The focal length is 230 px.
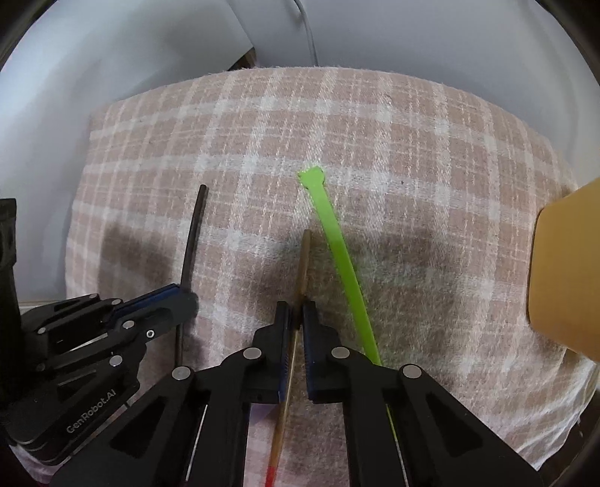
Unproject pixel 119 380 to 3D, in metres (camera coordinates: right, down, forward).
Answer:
(-0.084, 0.062, 0.072)

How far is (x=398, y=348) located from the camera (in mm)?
102

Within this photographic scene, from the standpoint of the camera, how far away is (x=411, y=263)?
0.104 metres

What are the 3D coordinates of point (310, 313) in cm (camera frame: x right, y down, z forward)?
(0.7, 3.0, 10.4)

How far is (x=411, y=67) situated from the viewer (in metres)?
0.179

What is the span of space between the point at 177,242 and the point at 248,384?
0.336ft

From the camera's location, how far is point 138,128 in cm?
15.5

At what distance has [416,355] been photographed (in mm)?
99

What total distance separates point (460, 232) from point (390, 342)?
6.8 cm

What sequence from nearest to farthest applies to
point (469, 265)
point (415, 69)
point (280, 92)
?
point (469, 265), point (280, 92), point (415, 69)

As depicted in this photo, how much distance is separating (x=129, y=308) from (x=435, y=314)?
0.168 m

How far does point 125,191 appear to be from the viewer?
15.2 cm

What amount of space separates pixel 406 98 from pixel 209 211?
13.9cm

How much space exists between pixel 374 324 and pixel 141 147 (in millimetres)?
217

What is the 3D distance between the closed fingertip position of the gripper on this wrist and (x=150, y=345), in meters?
0.116

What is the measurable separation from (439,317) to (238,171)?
0.137 metres

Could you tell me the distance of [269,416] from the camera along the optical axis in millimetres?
113

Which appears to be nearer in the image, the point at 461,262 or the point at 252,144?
the point at 461,262

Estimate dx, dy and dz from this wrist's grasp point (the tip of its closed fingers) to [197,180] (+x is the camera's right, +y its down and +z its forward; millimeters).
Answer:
(-64, -81, 4)

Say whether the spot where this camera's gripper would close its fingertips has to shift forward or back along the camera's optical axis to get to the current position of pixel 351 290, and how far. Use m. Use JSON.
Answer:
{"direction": "back", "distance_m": 0.020}

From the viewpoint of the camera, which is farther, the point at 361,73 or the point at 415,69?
the point at 415,69

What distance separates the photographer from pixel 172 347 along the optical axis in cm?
13.1

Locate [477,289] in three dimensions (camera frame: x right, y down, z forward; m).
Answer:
(0.096, 0.021, 0.093)

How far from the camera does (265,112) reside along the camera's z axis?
126 mm

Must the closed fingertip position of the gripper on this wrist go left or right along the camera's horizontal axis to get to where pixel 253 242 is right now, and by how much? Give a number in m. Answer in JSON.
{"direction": "left", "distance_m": 0.024}

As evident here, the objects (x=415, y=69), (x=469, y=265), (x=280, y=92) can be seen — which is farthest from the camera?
(x=415, y=69)

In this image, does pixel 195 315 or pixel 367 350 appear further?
pixel 195 315
